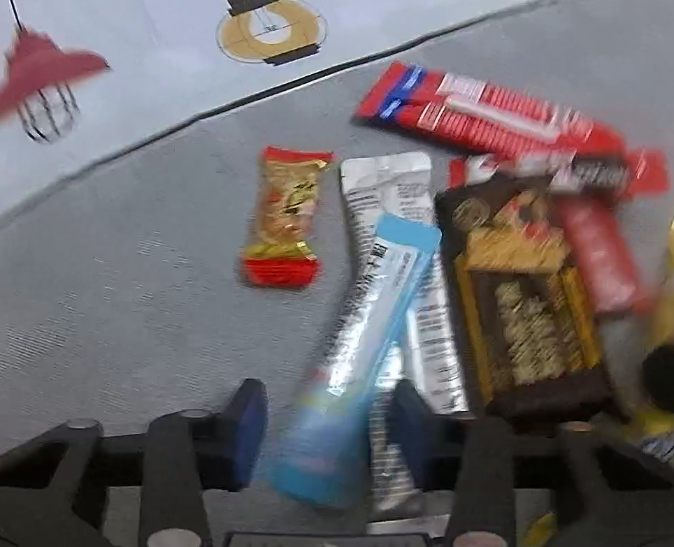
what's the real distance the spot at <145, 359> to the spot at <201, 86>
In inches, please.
5.7 in
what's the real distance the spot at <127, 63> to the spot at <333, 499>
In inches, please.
9.1 in
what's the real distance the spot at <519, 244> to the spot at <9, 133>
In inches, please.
9.7 in
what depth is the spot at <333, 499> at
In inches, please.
5.6 in
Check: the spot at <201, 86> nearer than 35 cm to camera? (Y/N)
Y
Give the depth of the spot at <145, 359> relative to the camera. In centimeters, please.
17.4 cm
